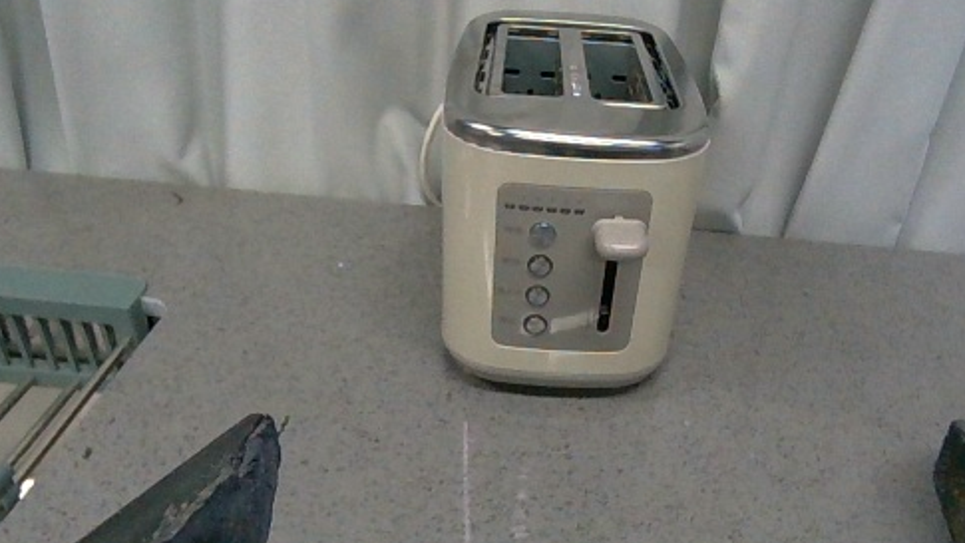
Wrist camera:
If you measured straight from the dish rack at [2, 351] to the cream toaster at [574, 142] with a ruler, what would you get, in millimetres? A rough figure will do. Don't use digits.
four hundred eighty-five millimetres
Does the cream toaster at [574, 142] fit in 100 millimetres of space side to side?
no
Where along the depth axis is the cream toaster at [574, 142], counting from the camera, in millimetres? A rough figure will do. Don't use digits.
four hundred sixteen millimetres
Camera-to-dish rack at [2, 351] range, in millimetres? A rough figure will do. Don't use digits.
six hundred seven millimetres
